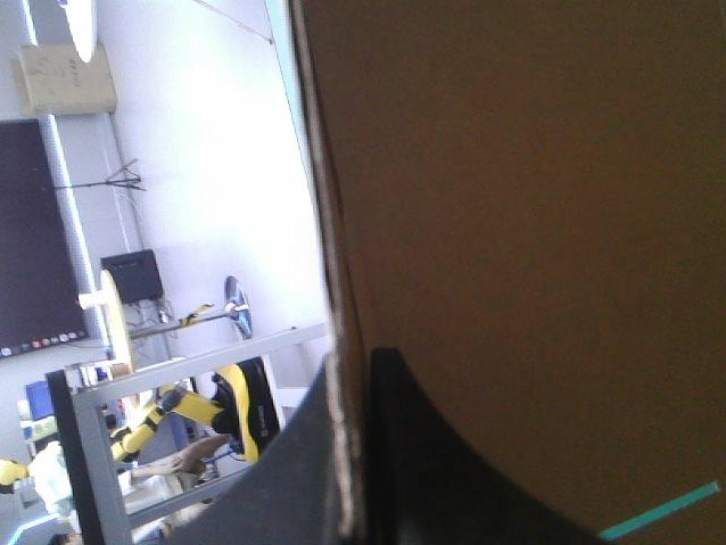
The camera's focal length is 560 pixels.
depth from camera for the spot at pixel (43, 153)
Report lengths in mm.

3705 millimeters.

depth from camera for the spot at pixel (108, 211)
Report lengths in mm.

3856 millimeters.

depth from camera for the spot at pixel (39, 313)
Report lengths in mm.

3506 millimeters.

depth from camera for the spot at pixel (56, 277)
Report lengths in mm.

3595 millimeters.

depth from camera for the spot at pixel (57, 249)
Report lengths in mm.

3627 millimeters.

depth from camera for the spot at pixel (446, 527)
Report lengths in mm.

61 millimeters.

